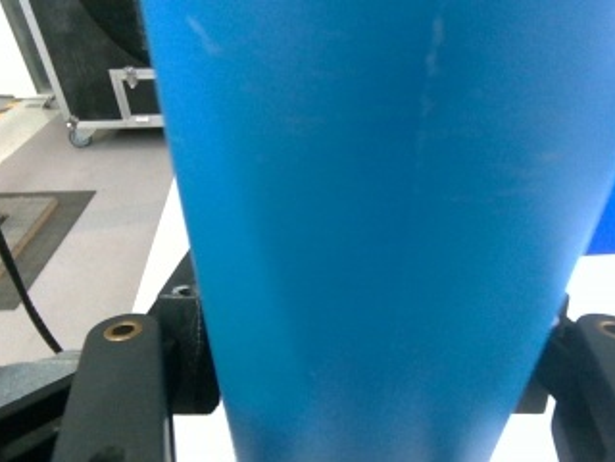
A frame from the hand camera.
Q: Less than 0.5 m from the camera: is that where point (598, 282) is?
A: Yes.
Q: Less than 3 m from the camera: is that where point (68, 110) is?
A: Yes.
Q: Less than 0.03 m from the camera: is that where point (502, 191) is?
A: No.
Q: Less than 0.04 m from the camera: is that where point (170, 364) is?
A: No.
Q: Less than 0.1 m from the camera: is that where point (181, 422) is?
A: No.
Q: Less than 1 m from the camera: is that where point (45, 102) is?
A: No.
